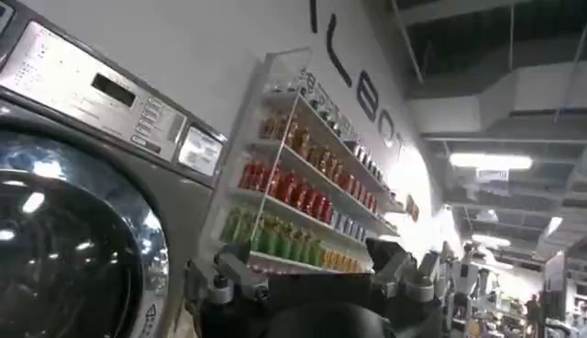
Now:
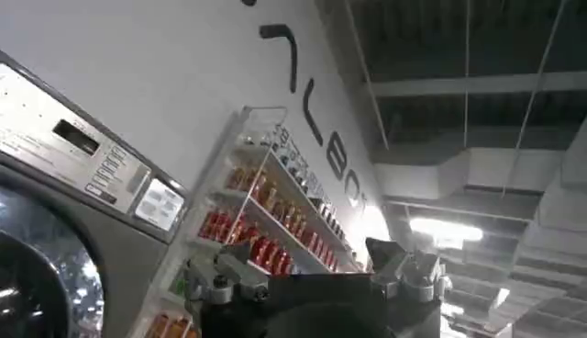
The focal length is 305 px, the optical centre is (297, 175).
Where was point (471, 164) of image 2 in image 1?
[519, 88]
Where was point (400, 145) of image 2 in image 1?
[435, 77]
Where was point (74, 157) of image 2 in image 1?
[115, 109]
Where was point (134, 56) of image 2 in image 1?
[150, 14]
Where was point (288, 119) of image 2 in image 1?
[313, 62]
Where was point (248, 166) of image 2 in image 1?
[278, 115]
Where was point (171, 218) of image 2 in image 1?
[212, 163]
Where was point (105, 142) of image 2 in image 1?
[141, 93]
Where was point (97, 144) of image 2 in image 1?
[133, 95]
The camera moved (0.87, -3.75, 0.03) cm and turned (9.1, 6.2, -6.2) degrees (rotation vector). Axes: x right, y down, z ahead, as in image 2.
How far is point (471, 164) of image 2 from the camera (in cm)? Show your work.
Match in image 1: (519, 88)
Lens distortion: small
Without the rotation = (519, 88) rotated by (-9.1, -6.2, 6.2) degrees = (472, 163)
Disparity in x = 472 − 471 = 1 px, too small to triangulate
Depth by eye ≈ 519.2 cm
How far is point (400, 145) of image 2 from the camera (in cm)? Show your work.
Match in image 1: (435, 77)
Lens distortion: small
Without the rotation = (435, 77) rotated by (-9.1, -6.2, 6.2) degrees = (400, 144)
Disparity in y = 144 − 145 = -1 px, too small to triangulate
Depth by eye ≈ 525.7 cm
